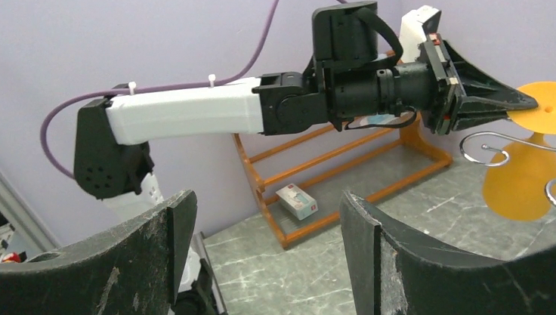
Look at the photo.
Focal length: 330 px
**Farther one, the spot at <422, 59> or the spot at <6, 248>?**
The spot at <6, 248> is deeper.

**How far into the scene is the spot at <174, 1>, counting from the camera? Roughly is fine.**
Roughly 66 centimetres from the viewpoint.

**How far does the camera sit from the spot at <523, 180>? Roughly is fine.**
I'd estimate 39 centimetres.

